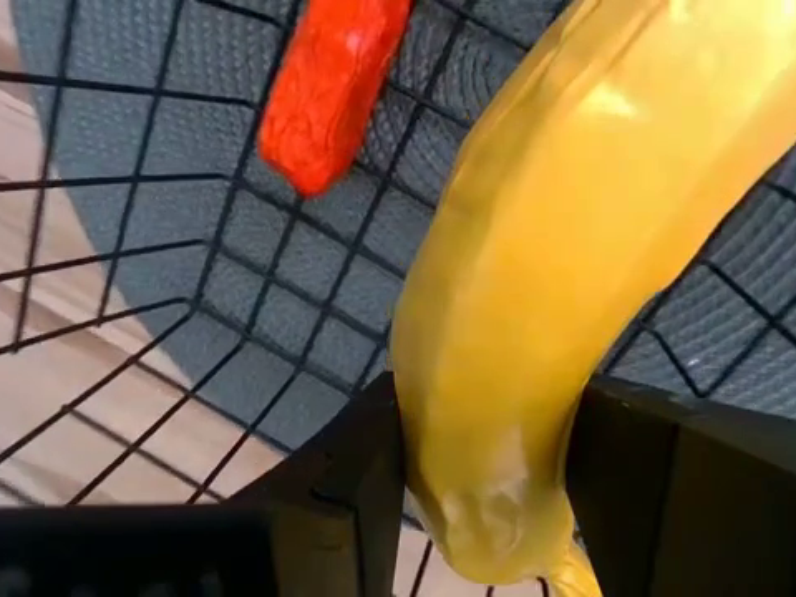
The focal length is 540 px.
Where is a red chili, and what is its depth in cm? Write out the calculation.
Location: (347, 33)
Opposite edges: (280, 69), (373, 104)
Size in the image = √((373 - 280)² + (104 - 69)²) = 99 px
Real size ≈ 2.6 cm
Depth = focal length · real size / size in the image = 540 · 2.6 / 99 = 14.2 cm
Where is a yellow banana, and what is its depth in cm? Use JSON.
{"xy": [665, 92], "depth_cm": 6.9}
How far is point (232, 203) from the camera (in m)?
0.195
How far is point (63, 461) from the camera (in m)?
0.269
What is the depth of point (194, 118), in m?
0.187
